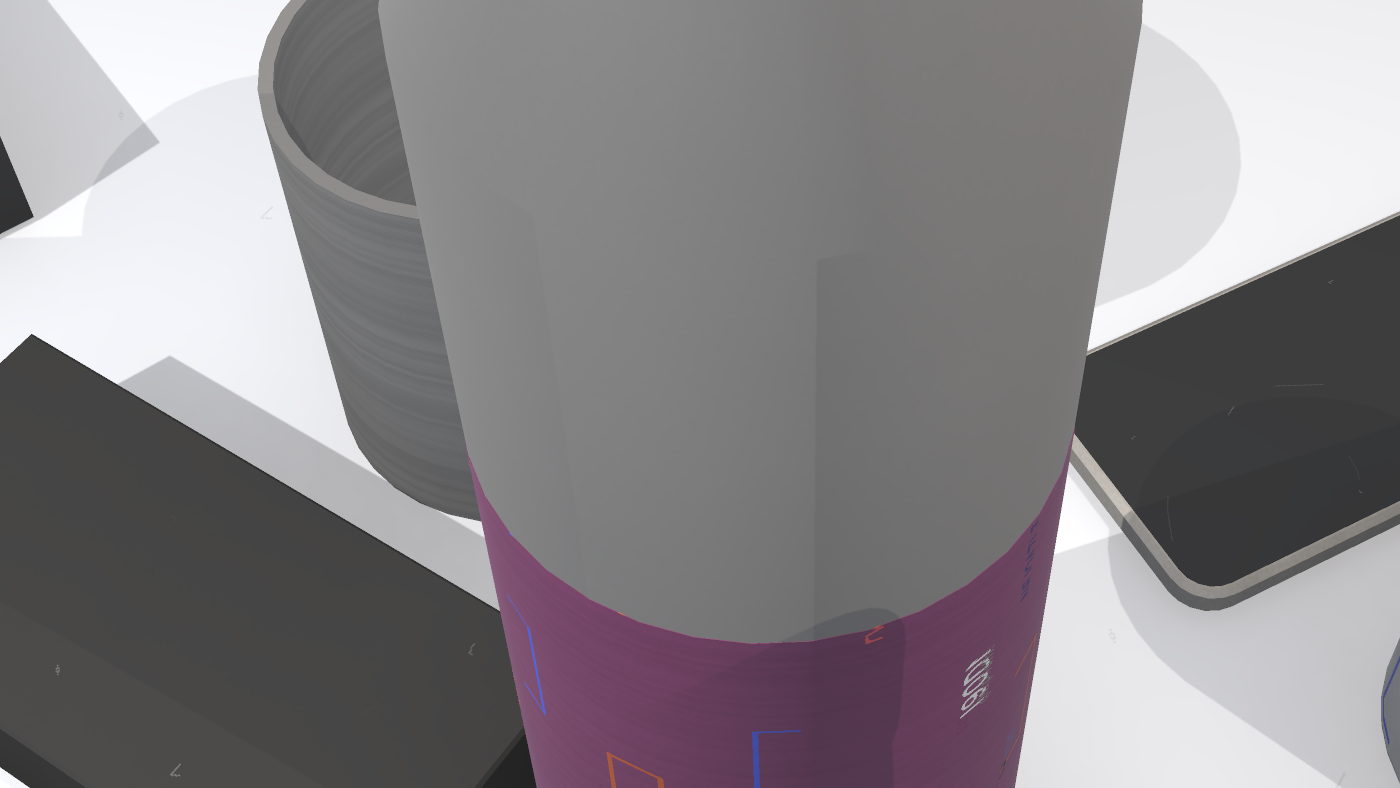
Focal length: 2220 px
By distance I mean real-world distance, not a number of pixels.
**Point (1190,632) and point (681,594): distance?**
roughly 21.3 cm

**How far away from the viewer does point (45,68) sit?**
roughly 58.3 cm

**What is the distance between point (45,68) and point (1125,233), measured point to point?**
roughly 28.2 cm

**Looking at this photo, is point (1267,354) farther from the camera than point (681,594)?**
yep

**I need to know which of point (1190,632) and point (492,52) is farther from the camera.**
point (1190,632)

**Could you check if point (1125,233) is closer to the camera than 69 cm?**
yep

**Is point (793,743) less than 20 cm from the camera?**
nope

